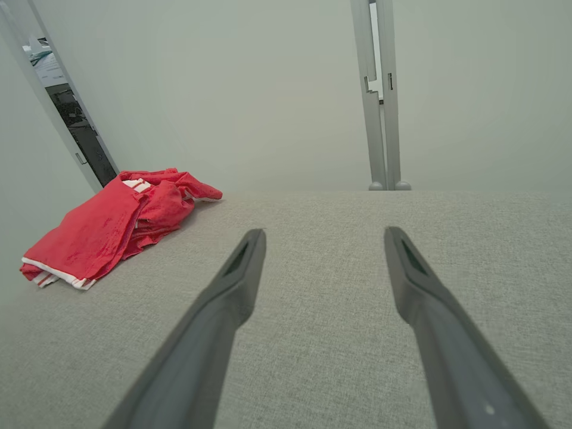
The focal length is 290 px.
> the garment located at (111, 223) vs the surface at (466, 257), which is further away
The garment located at (111, 223)
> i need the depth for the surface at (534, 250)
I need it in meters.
0.261 m
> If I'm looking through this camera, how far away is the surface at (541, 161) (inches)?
22.7 in
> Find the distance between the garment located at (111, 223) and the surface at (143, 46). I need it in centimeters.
66.3 cm
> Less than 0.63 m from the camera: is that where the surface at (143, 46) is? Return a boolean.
False
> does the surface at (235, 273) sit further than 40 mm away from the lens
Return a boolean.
True
